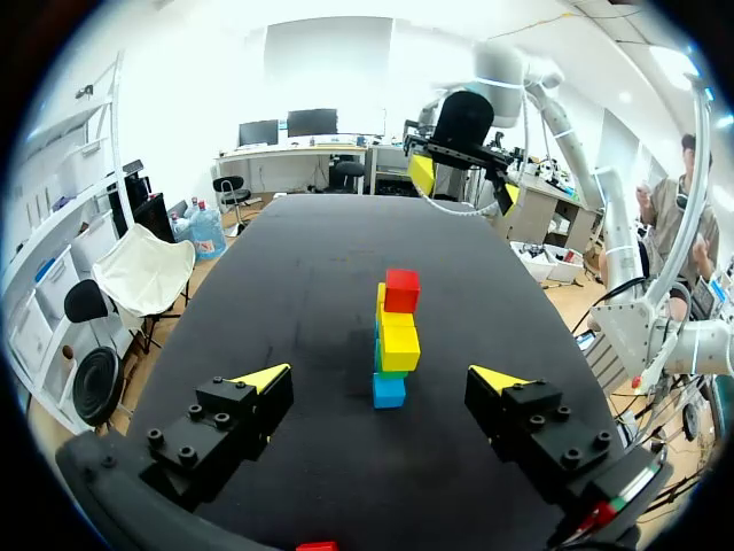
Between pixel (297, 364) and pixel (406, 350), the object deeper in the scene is pixel (297, 364).
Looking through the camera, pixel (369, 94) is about 94.7 inches away.
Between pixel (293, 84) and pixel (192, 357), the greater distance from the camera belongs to pixel (293, 84).
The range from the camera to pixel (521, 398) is 2.5 inches.
